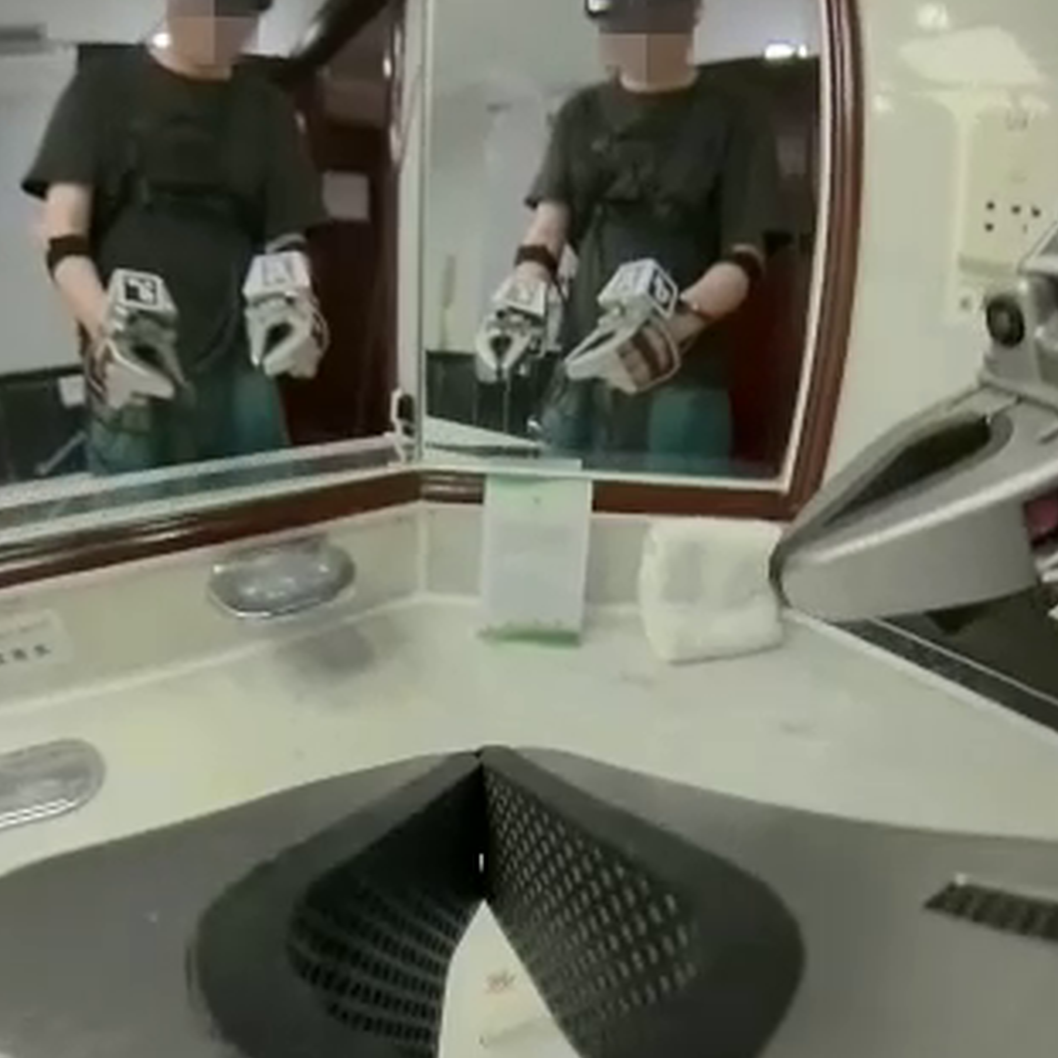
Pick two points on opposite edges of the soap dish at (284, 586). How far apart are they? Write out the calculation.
Physical size ≈ 10.7 cm
Edge pixels: (213, 593), (352, 562)
Apparent size = sqrt((352 - 213)^2 + (593 - 562)^2) = 142 px
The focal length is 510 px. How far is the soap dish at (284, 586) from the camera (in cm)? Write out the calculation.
Depth = focal length * physical size / apparent size = 510 * 10.7 / 142 = 38.4 cm
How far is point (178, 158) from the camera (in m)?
0.738
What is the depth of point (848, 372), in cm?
39.7
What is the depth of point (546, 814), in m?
0.085
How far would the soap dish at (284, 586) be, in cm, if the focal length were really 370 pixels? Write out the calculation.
Depth = focal length * physical size / apparent size = 370 * 10.7 / 142 = 27.9 cm
